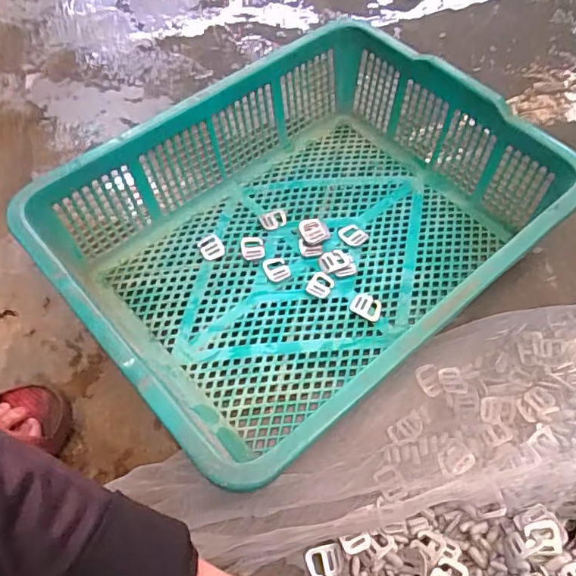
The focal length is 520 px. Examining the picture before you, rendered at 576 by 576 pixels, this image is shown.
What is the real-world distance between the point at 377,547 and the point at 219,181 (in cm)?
46.4

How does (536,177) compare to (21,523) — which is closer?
(21,523)

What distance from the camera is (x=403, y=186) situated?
2.230 feet

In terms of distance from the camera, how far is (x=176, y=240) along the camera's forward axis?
0.630 m

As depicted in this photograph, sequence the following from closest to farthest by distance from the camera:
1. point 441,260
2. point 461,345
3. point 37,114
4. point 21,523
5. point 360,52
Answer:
point 21,523 → point 461,345 → point 441,260 → point 360,52 → point 37,114

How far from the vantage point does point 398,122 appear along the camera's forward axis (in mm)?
697

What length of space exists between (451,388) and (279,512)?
0.211 metres

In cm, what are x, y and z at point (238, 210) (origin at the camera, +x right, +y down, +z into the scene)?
(-6.1, -9.6, 65.3)

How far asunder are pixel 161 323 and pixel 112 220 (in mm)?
129

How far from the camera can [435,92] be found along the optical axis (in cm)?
62.8

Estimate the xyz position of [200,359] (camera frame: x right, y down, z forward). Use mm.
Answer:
(-91, 76, 544)

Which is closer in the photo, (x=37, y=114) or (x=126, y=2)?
(x=37, y=114)

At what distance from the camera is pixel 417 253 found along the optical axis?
61.2 centimetres

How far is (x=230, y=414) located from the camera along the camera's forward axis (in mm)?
512

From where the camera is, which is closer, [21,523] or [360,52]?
[21,523]

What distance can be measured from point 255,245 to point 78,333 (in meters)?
0.220

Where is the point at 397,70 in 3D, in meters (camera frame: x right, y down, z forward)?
(0.139, -0.273, 0.659)

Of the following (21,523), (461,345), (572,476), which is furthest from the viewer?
(461,345)

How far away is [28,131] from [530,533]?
2.550 ft

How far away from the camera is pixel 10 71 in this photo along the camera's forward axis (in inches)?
32.93

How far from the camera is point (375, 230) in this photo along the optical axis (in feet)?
2.078

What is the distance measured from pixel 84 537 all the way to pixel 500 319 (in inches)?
17.44

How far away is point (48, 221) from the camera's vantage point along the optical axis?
1.772 feet
